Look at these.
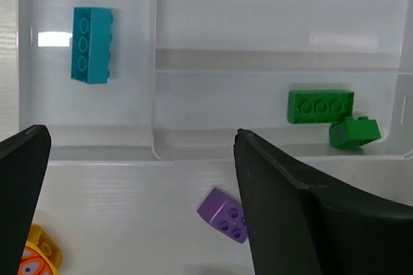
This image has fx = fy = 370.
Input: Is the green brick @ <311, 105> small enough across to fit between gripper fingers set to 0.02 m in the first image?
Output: No
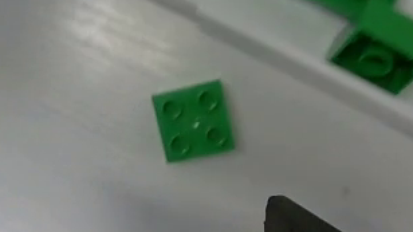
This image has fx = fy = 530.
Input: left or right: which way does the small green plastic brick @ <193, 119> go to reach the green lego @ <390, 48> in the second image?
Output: Right
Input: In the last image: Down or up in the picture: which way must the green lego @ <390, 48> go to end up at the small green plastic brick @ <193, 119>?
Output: Down
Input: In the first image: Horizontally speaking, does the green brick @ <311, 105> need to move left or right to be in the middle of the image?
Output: Left
